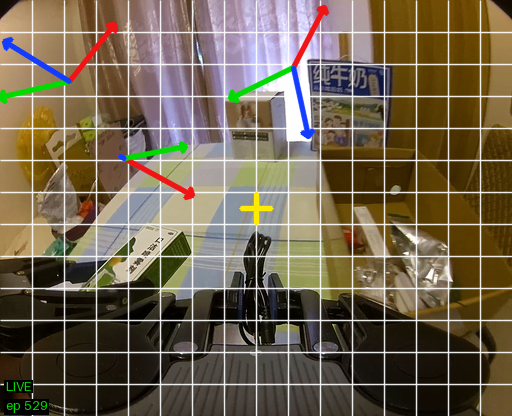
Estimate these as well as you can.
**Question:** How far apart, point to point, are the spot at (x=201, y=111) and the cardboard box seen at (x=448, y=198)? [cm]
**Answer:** 151.8 centimeters.

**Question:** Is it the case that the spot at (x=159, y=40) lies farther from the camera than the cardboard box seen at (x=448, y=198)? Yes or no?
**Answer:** Yes.

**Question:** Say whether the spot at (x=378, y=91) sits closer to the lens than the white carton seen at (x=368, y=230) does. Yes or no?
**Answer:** No.

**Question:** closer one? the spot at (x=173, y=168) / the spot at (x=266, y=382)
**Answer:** The spot at (x=266, y=382).

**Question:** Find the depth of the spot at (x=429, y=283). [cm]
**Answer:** 24.3 centimeters.

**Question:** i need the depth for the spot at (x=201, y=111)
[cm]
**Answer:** 146.2 centimeters.

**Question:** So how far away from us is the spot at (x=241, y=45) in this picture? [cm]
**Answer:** 119.8 centimeters.

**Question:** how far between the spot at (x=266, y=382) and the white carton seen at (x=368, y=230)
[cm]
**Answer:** 35.7 centimeters.

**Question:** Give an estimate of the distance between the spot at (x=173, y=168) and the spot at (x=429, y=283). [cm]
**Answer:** 69.9 centimeters.

